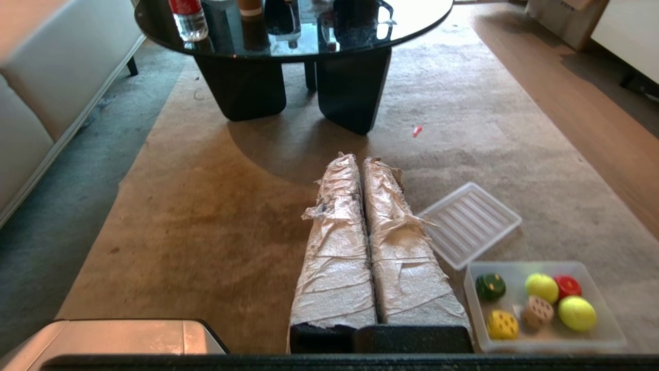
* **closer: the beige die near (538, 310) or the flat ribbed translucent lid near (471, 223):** beige die
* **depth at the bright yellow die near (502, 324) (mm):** 714
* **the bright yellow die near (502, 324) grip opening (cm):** 6
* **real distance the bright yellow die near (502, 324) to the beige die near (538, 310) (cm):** 9
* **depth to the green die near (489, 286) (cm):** 77
